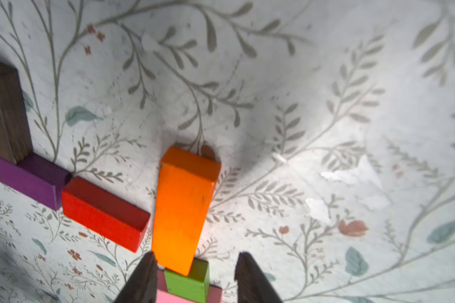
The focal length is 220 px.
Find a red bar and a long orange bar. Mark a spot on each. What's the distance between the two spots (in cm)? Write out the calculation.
Red bar: at (92, 206), depth ≈ 14.5 cm
Long orange bar: at (189, 173), depth ≈ 10.5 cm
Difference across the image ≈ 7.2 cm
Depth difference = 14.5 − 10.5 = 4.0 cm
Straight-line distance = √(difference across the image² + depth difference²) = √(7.2² + 4.0²) = 8.2 cm
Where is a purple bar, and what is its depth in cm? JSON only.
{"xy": [36, 177], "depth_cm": 14.7}
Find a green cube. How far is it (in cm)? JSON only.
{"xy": [191, 287], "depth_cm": 15.9}
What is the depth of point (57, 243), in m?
0.225
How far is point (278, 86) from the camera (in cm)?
8.7
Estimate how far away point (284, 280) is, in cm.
14.5
